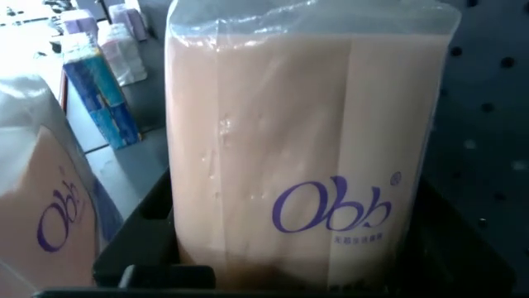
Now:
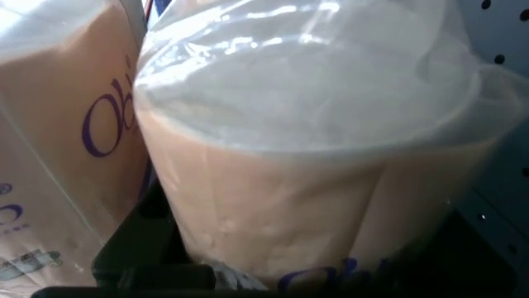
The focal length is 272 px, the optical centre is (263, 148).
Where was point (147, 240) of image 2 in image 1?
on the gripper
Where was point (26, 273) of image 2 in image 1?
out of view
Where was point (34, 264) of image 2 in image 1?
out of view
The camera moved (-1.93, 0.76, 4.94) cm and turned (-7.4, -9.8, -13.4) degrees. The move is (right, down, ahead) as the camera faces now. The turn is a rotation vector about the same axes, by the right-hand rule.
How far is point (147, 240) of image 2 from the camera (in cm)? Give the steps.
Same point in image 1: it moves with the camera, so can't triangulate
Depth by eye ≈ 7.3 cm
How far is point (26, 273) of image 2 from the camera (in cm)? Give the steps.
Same point in image 1: out of view, so can't triangulate
Depth by eye ≈ 9.6 cm
